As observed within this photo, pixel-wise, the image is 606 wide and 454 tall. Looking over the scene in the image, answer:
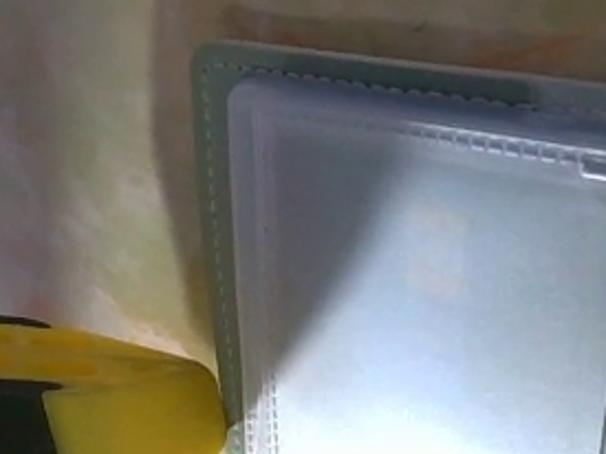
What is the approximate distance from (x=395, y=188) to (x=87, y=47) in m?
0.09

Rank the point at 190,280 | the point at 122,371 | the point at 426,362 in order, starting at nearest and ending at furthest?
the point at 426,362, the point at 122,371, the point at 190,280

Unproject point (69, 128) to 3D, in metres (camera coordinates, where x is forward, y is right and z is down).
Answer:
(0.180, -0.048, -0.020)

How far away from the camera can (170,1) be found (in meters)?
0.14

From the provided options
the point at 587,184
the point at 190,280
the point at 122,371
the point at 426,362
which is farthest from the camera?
the point at 190,280

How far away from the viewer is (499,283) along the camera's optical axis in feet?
0.31

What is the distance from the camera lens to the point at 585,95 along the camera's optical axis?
9.5 cm

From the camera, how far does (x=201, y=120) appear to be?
0.15 meters

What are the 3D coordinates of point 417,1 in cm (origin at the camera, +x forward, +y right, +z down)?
(11.0, 1.5, -2.9)

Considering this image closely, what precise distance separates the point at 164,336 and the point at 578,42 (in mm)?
106

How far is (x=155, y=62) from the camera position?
0.501 feet

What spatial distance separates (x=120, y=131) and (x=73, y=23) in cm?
2.3

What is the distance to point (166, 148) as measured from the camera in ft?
0.52

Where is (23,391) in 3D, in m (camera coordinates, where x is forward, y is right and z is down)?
(0.122, -0.039, 0.023)

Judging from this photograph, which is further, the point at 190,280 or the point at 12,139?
the point at 12,139

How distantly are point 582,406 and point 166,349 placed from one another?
101 mm

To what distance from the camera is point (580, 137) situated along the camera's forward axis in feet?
0.28

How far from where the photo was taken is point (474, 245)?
96 mm

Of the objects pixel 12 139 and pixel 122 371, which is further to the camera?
pixel 12 139

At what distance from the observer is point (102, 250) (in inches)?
7.18

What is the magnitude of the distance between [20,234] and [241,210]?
97 mm

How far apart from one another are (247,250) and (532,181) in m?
0.05

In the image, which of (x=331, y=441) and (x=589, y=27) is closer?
(x=589, y=27)
